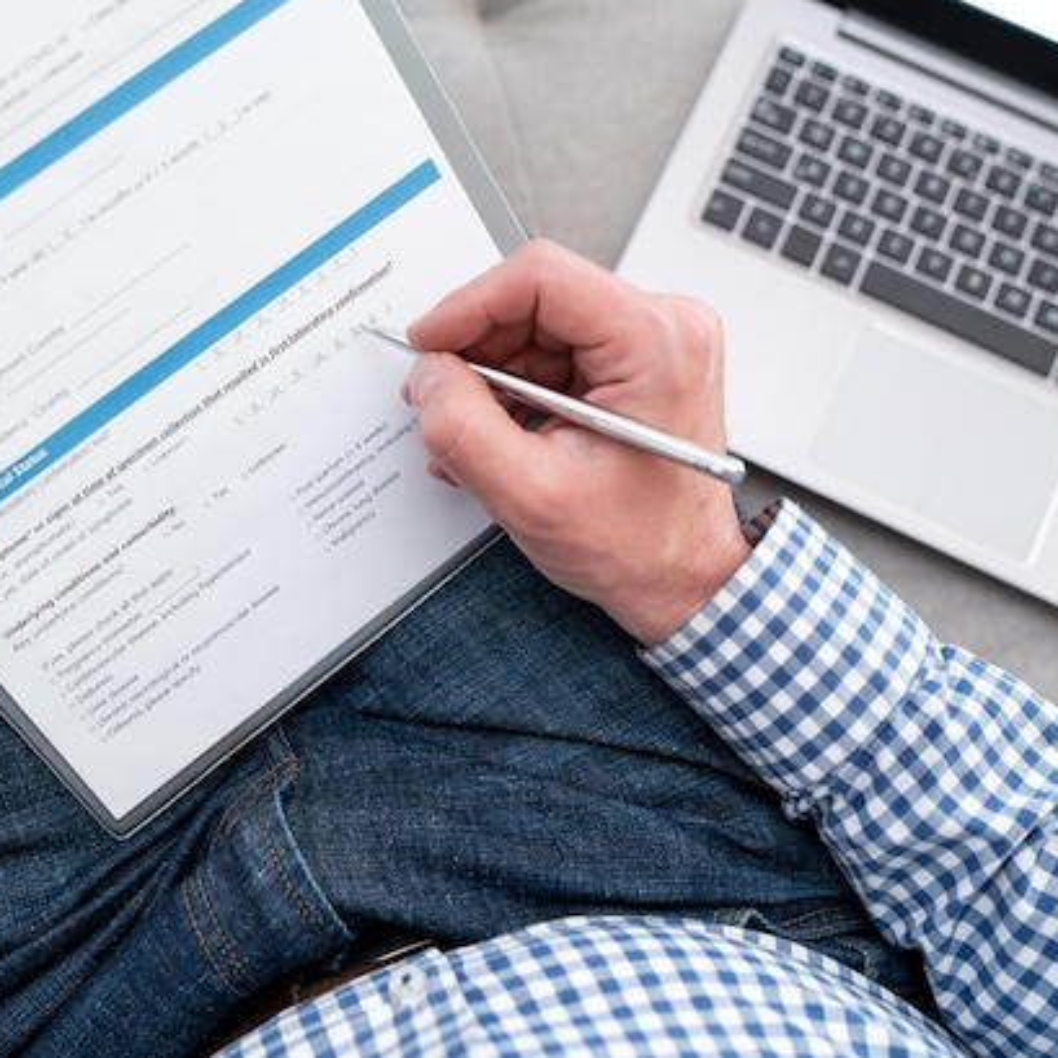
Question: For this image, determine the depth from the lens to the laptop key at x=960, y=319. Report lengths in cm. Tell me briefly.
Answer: 75.8 cm, roughly.

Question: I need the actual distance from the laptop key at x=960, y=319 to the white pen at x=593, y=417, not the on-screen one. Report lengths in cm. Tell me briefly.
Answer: Somewhere around 22.6 cm.

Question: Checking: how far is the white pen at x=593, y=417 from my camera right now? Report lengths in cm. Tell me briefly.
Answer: It's 61.6 cm away.

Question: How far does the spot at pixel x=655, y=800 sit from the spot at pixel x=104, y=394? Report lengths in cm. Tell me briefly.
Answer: Just about 26.5 cm.

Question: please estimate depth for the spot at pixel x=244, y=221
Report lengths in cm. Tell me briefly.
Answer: 61.9 cm, roughly.

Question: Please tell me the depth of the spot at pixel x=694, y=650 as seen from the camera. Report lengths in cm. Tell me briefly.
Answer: Approximately 67.2 cm.

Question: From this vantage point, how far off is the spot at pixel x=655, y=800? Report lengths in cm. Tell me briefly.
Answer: That's 70.4 cm.

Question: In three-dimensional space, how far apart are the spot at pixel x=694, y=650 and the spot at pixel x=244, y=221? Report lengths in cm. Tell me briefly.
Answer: 22.7 cm or so.

